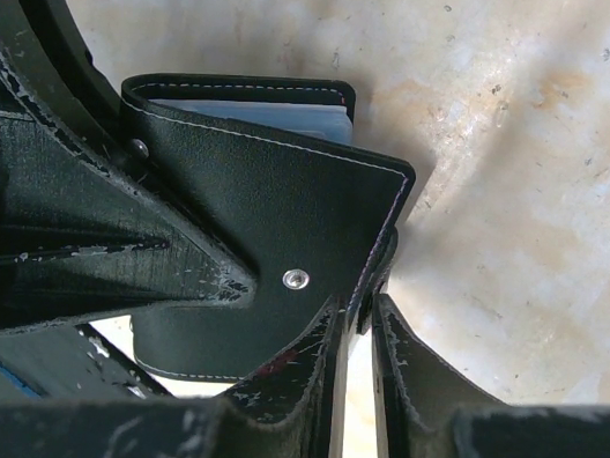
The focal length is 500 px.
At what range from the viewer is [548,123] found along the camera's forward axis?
142mm

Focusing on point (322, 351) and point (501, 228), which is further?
point (501, 228)

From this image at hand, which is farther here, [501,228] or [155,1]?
[155,1]

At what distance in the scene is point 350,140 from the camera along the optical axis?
157 millimetres

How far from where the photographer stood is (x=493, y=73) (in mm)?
146

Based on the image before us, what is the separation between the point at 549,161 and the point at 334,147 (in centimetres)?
6.6

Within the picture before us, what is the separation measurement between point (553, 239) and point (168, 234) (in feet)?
0.386

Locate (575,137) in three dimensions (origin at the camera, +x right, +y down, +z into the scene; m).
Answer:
(0.081, -0.028, 0.140)

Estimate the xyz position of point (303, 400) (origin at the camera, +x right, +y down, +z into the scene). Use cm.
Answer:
(0.0, 2.5, 7.3)

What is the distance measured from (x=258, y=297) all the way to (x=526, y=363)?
0.096m

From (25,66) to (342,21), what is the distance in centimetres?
9.3

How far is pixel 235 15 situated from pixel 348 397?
15.3 centimetres

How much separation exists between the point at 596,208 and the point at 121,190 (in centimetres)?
13.5

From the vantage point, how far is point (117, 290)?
0.155 metres

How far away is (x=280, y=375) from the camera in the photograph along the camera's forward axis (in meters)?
0.086

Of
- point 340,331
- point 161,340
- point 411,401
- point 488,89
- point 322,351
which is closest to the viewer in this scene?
point 411,401

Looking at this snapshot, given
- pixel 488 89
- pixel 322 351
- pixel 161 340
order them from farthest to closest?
pixel 161 340
pixel 488 89
pixel 322 351

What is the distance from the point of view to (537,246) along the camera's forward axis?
0.154 meters

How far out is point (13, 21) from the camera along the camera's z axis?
0.370 feet

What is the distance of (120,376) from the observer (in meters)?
0.265

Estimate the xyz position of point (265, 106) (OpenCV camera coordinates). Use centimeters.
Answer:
(-1.1, -3.6, 15.1)

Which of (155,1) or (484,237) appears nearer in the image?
(484,237)

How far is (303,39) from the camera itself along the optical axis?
172 mm
